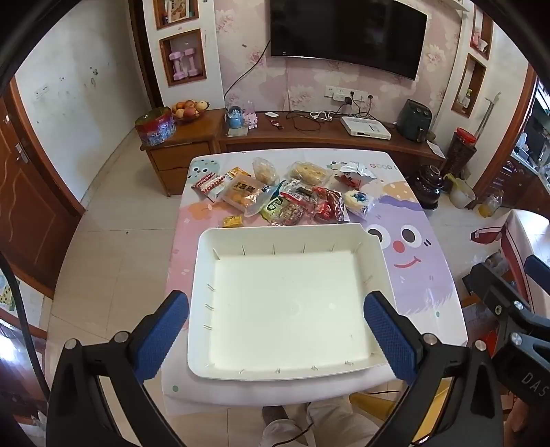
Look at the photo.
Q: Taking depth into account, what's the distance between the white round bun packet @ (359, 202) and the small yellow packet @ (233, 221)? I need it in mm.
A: approx 287 millimeters
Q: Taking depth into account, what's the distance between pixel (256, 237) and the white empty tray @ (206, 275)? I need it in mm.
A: approx 113 millimeters
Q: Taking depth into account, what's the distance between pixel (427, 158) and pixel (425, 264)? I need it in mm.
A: approx 1335 millimeters
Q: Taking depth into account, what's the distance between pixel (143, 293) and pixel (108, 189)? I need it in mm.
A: approx 1248 millimeters
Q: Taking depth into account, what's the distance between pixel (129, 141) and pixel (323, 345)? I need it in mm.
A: approx 2876 millimeters
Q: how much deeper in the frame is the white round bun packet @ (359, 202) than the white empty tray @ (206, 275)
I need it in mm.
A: Roughly 95 millimeters.
